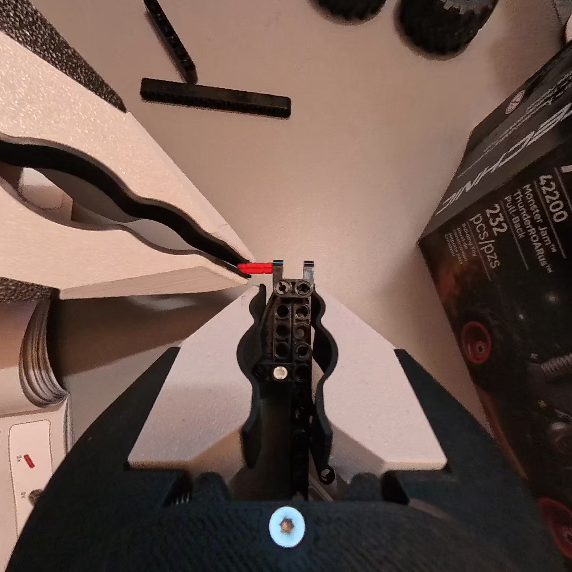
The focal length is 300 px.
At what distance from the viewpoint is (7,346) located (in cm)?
13.5

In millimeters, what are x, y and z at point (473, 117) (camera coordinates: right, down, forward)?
(124, -109, 213)

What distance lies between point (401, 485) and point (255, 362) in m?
0.063

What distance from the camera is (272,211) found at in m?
0.185

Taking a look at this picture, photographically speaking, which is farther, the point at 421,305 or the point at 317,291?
the point at 421,305

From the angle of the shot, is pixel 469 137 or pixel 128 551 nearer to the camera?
pixel 128 551

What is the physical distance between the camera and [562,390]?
120mm

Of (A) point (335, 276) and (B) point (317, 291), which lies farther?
(A) point (335, 276)

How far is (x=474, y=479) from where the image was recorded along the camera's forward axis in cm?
5.6

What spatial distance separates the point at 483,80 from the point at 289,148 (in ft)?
0.474

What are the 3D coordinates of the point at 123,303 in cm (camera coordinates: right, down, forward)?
(-8.7, 1.1, 16.4)

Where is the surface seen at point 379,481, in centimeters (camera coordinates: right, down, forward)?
(1.9, 3.9, 5.7)

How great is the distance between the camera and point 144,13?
0.203 meters

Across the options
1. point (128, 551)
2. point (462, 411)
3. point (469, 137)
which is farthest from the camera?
point (469, 137)

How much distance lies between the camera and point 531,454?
0.144 m

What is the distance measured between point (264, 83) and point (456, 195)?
0.134m

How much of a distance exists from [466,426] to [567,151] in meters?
0.096

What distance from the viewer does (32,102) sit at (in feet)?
0.282

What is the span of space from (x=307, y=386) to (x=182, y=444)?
0.061 metres

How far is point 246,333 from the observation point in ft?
0.324

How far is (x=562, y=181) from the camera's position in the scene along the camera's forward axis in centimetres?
10.5

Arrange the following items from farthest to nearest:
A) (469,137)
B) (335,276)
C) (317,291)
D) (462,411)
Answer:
(469,137) > (335,276) > (317,291) > (462,411)
